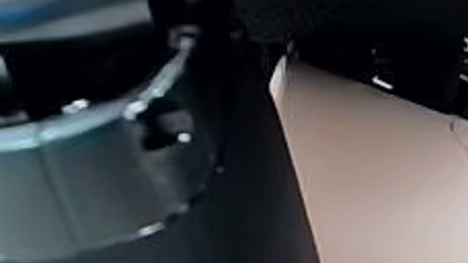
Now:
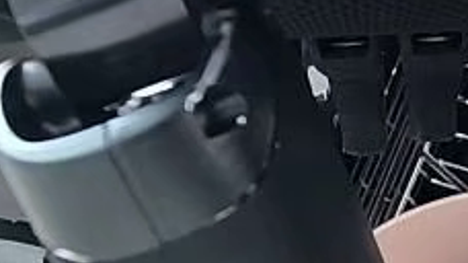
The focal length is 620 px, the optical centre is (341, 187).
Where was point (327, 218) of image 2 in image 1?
on the gripper
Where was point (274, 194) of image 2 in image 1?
on the gripper
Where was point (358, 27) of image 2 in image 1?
on the gripper
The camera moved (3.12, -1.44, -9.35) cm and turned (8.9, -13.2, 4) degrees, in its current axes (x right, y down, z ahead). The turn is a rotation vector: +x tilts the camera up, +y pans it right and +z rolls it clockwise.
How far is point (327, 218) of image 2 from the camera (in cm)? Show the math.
In image 1: it moves with the camera, so can't triangulate
Depth by eye ≈ 7.0 cm
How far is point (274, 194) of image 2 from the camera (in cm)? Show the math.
In image 1: it moves with the camera, so can't triangulate
Depth by eye ≈ 6.4 cm
